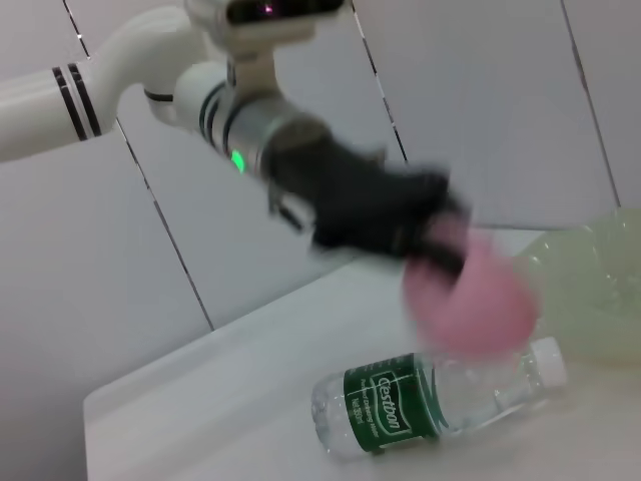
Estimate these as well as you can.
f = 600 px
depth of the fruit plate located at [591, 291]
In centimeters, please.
53.2 cm
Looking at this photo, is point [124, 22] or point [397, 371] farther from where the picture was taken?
point [124, 22]
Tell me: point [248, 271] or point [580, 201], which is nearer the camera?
point [580, 201]
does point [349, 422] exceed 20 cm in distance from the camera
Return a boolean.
true
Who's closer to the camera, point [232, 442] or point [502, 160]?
point [232, 442]
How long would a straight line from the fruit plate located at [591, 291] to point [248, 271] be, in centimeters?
54.9 cm
